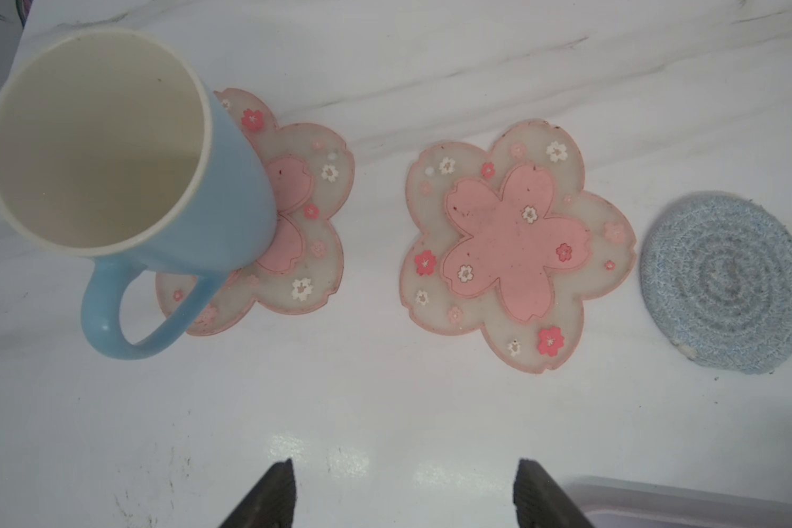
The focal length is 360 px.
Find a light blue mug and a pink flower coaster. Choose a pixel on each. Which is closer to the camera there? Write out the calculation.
Light blue mug: pixel (124, 169), depth: about 17.8 cm
Pink flower coaster: pixel (526, 244), depth: about 23.3 cm
Comparison: 17.8 < 23.3
Answer: light blue mug
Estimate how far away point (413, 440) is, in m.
0.22
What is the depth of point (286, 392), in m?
0.22
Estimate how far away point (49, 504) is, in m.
0.21
